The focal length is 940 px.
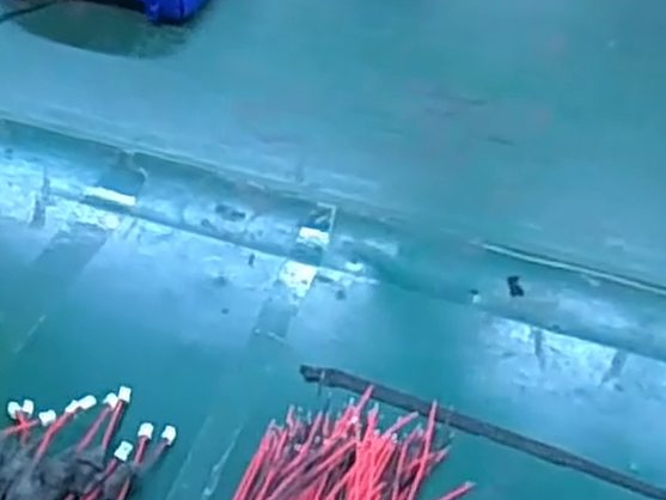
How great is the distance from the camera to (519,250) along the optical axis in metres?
0.549

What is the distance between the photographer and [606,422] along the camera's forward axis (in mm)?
474

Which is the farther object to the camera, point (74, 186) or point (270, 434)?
point (74, 186)

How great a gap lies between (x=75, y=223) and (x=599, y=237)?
30.1 centimetres

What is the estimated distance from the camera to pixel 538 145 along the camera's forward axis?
2.064 ft

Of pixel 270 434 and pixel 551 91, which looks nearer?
pixel 270 434

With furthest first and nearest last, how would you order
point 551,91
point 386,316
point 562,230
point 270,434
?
point 551,91 > point 562,230 > point 386,316 > point 270,434

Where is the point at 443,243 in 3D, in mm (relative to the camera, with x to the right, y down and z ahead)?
(62, -4, 552)

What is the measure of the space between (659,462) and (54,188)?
35.9cm

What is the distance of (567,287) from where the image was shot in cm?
53.1

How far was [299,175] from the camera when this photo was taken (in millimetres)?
592

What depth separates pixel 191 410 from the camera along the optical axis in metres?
0.455

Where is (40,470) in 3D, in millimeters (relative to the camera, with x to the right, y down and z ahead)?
(-127, 97, 398)

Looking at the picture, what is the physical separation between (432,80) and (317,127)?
0.097m

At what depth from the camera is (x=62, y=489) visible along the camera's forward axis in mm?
405

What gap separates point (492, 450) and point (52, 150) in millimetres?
320

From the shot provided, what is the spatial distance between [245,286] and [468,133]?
0.664ft

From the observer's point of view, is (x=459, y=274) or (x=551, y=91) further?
(x=551, y=91)

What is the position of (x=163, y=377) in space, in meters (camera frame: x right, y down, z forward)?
(-0.086, 0.064, 0.469)

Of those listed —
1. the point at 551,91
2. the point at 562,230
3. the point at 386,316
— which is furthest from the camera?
the point at 551,91

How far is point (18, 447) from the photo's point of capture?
0.407m

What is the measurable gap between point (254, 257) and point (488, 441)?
164mm

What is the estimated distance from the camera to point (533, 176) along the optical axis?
0.609m
